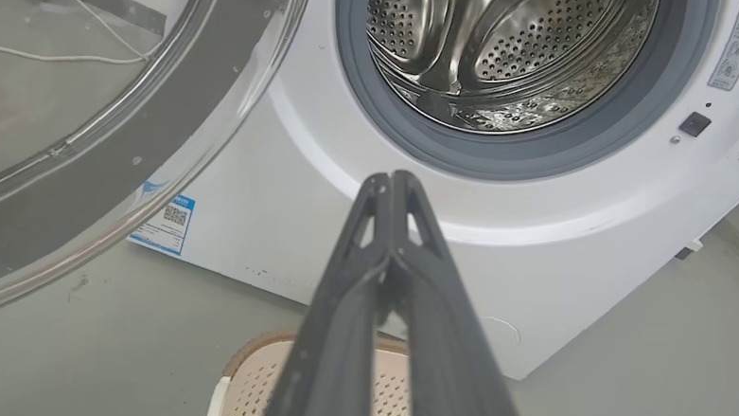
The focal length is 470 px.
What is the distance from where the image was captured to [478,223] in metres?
0.549

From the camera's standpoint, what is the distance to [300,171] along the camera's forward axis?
516 mm

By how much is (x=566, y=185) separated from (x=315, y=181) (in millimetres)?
279

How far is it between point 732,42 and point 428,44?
19.44 inches

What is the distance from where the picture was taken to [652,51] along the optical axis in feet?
1.373

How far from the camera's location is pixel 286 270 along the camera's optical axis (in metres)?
0.626

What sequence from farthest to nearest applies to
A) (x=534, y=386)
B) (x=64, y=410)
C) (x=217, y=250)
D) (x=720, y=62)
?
(x=534, y=386) → (x=217, y=250) → (x=64, y=410) → (x=720, y=62)

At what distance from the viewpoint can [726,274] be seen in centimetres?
134.5

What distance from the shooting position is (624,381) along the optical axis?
85.8cm

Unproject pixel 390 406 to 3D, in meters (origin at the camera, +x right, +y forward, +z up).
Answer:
(0.025, 0.574, -0.231)

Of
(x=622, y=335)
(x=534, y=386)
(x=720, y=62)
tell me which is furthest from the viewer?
(x=622, y=335)

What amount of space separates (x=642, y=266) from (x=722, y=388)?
662mm

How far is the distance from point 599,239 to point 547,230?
0.191ft

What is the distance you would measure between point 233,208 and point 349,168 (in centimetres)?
15.1

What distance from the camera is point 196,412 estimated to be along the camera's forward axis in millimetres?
554

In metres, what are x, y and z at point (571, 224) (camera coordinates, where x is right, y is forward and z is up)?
(0.234, 0.528, -0.019)

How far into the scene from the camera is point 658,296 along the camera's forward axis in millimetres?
1109

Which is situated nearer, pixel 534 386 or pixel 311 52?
pixel 311 52

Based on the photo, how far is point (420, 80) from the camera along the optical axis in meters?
0.839

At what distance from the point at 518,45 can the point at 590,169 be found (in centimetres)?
37.8

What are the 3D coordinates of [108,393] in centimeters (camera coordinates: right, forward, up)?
(-27.8, 53.2, -19.7)

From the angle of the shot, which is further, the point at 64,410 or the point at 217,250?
the point at 217,250

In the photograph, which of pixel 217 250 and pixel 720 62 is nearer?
pixel 720 62
